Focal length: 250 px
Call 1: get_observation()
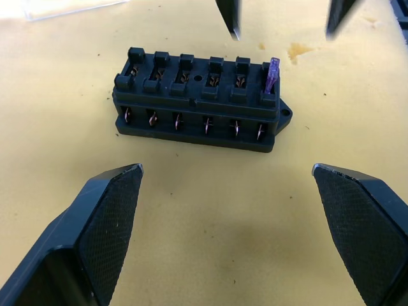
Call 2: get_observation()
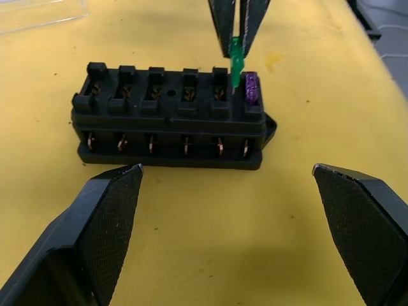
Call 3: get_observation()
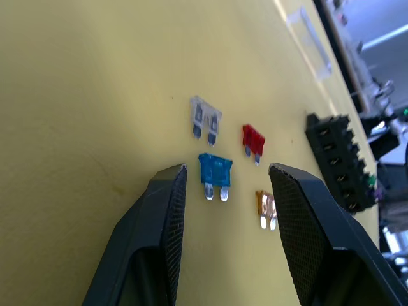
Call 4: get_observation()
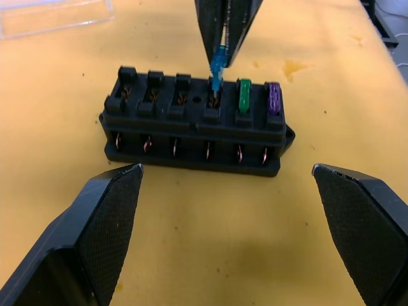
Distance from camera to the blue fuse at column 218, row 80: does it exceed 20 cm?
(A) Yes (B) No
B
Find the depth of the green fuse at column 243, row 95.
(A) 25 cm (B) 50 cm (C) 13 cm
C
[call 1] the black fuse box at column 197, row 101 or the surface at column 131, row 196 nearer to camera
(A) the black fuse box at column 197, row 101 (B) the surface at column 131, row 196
B
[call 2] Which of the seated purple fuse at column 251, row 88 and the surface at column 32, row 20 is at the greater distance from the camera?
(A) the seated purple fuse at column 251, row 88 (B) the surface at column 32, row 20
B
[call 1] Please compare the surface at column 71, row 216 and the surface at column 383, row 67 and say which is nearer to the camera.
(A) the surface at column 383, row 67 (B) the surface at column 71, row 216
B
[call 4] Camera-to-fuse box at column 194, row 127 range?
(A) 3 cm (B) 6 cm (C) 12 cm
C
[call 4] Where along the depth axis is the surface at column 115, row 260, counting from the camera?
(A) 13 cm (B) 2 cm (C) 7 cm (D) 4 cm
C
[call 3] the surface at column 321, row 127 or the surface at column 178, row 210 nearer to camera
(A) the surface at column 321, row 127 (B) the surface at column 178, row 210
B
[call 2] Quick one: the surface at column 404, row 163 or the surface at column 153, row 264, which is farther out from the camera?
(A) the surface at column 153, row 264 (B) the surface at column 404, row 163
B
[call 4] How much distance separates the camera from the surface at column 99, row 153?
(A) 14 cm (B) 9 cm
A
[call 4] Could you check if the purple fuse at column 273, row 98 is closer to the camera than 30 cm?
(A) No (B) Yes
B
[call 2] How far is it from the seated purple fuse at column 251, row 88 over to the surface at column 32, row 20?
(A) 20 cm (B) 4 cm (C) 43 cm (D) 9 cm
A
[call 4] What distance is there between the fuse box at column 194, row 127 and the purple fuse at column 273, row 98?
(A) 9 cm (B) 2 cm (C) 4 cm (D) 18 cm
C
